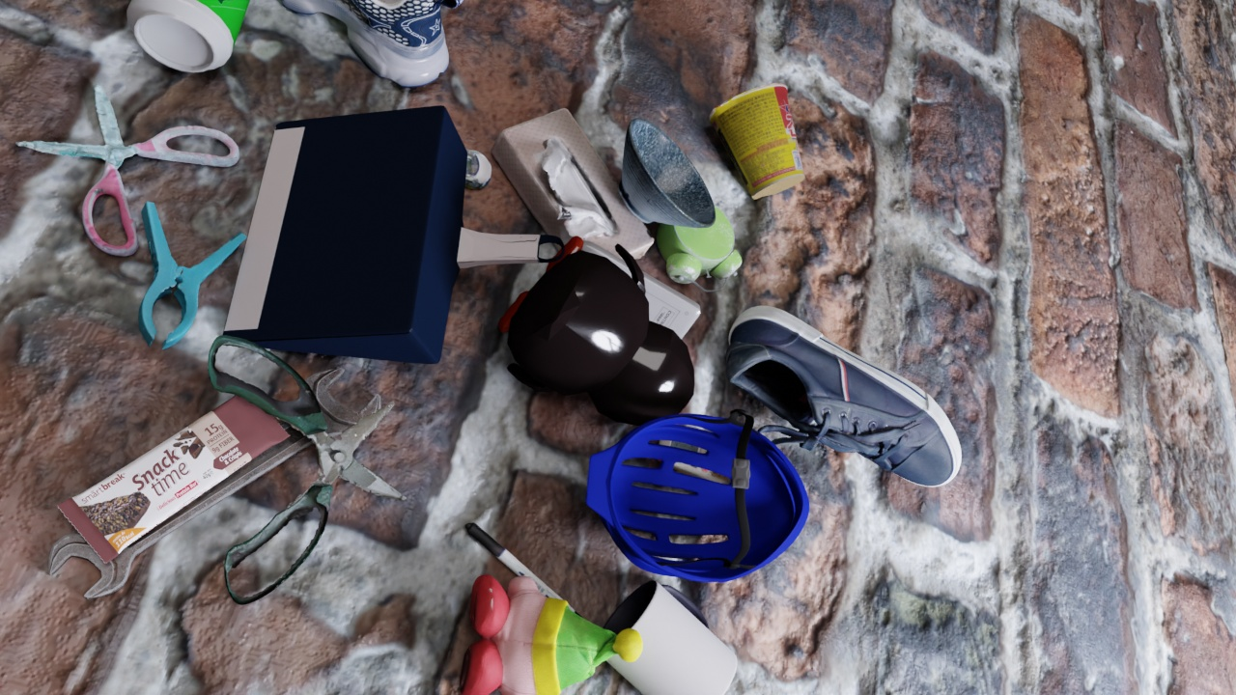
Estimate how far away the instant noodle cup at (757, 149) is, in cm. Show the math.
Opposite edges: (745, 92), (775, 194)
Actual size parallel to the image plane ≈ 12.8 cm
Apparent size = √((775 − 745)² + (194 − 92)²) = 106 px
Focal length ≈ 890 px
Depth = focal length × actual size / apparent size = 890 × 12.8 / 106 = 107.5 cm
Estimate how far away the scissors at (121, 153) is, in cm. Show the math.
Opposite edges: (92, 242), (229, 136)
Actual size parallel to the image plane ≈ 15.2 cm
Apparent size = √((229 − 92)² + (242 − 136)²) = 173 px
Depth = focal length × actual size / apparent size = 890 × 15.2 / 173 = 78.2 cm
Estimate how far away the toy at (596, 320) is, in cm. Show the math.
Opposite edges: (507, 368), (692, 368)
Actual size parallel to the image plane ≈ 17.3 cm
Apparent size = 692 − 507 = 185 px
Depth = focal length × actual size / apparent size = 890 × 17.3 / 185 = 83.2 cm
